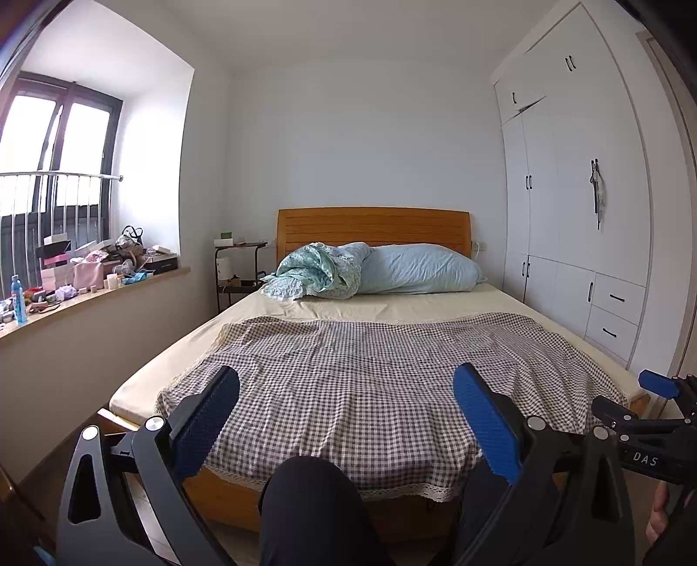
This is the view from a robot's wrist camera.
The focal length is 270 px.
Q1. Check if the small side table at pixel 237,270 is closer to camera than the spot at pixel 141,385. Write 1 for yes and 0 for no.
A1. 0

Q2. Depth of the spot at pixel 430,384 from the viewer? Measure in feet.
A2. 2.3 ft

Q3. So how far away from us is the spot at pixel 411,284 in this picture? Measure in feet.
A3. 5.4 ft

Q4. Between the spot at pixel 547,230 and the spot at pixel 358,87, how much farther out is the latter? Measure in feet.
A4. 1.4 ft

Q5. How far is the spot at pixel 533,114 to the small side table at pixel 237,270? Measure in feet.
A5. 9.4 ft

